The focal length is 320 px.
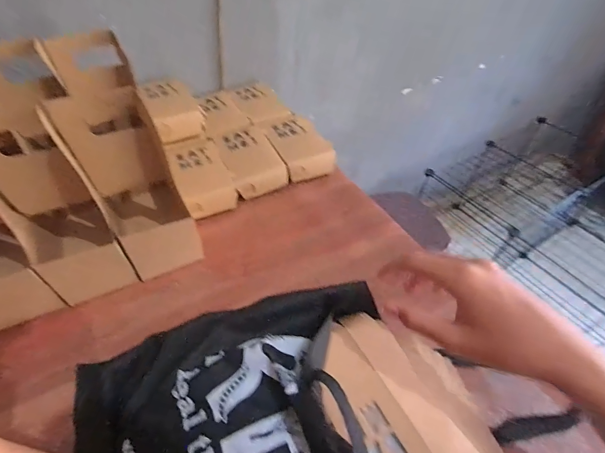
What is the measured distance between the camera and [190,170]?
532 millimetres

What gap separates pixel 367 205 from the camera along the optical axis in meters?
0.539

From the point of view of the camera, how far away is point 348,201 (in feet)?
1.802

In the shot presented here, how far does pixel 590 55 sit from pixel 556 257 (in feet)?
2.981

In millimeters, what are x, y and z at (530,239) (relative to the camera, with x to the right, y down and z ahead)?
(962, 59, 1459)

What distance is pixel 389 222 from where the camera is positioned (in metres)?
0.515

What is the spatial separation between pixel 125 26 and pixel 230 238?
1.441ft

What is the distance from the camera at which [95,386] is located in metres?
0.306

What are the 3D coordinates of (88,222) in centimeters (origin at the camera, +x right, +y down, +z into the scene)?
(-33.4, -0.7, 47.8)

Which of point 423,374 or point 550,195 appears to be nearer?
point 423,374

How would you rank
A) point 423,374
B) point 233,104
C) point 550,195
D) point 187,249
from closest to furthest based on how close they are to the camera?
point 423,374 < point 187,249 < point 233,104 < point 550,195

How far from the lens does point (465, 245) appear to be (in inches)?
49.58

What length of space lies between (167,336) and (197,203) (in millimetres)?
223

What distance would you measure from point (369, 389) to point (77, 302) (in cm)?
38.5

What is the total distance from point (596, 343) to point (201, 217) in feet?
3.878

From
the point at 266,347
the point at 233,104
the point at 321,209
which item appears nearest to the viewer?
the point at 266,347

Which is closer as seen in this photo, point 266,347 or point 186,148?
point 266,347

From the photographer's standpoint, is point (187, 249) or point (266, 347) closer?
point (266, 347)

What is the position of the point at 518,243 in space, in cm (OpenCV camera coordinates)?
(89.7, 7.5, 143.2)

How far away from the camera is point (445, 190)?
4.656 feet

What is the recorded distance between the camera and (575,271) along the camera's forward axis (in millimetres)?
1272

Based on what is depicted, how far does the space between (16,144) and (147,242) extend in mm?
178

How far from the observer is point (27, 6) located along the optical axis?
48.2 centimetres
